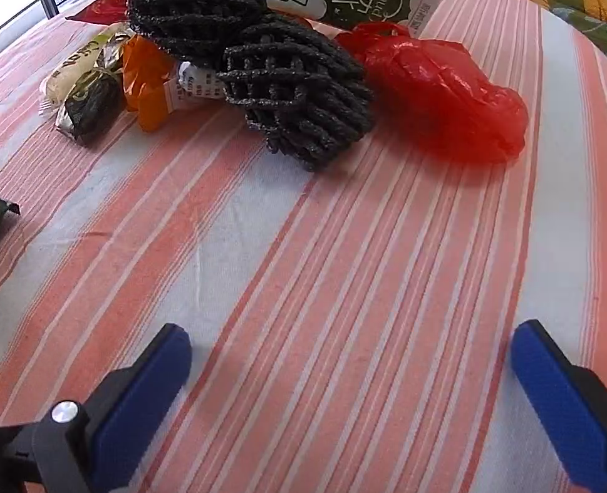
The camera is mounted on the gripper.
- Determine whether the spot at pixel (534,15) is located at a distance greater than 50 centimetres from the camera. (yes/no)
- no
